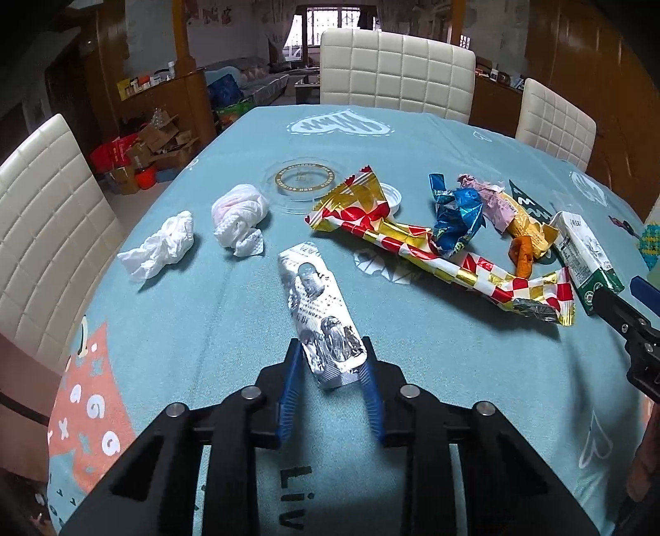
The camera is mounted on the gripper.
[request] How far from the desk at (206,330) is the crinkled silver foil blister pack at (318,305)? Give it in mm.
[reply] approx. 74 millimeters
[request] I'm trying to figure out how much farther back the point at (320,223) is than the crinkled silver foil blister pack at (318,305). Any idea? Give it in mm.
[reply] approx. 56 millimeters
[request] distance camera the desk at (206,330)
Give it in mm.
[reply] approx. 141 millimeters
